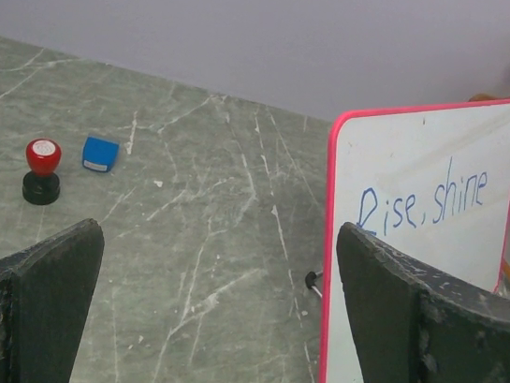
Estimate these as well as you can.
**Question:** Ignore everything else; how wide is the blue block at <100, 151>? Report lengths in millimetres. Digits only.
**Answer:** 44

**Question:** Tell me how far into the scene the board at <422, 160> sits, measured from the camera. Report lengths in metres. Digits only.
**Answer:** 0.415

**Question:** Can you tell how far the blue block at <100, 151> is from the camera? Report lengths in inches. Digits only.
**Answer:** 21.2

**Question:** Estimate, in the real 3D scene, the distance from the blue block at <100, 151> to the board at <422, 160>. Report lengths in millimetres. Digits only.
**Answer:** 394

